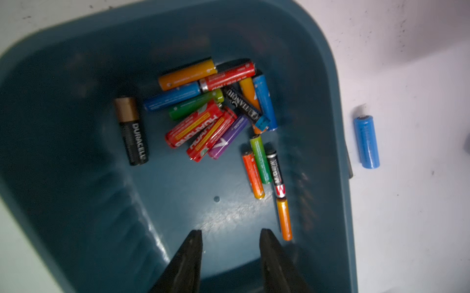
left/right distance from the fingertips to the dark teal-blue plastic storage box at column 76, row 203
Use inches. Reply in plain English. Measured left/right from the fingertips, the dark teal-blue plastic storage box at column 76, row 203 sits 3.6in to the left.
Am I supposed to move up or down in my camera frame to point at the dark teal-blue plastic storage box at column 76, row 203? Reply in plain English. In image space, the end effector points at the dark teal-blue plastic storage box at column 76, row 203 after moving up.
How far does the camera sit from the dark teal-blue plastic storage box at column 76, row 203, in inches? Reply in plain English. The z-distance from the camera to the dark teal-blue plastic storage box at column 76, row 203 is 3.8in.
